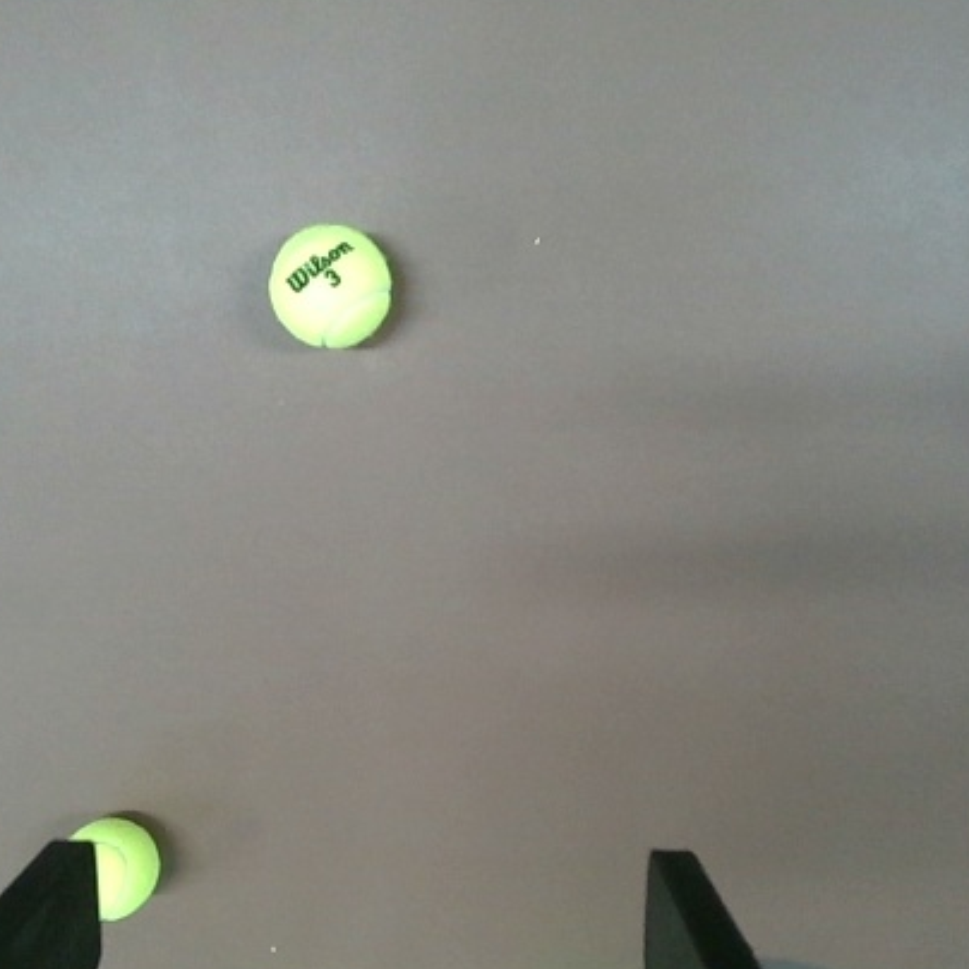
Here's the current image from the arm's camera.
From the fingertips, how far forward (along the gripper axis) is the ball at (x=332, y=281)?
About 36.3 centimetres along the axis.
How far to the left or right of where the gripper is pointing is the ball at (x=332, y=281)?
Approximately 4.5 centimetres left.
In the gripper frame, what's the up/down move from the current aim to the ball at (x=332, y=281)?
The ball at (x=332, y=281) is 17.8 centimetres up.
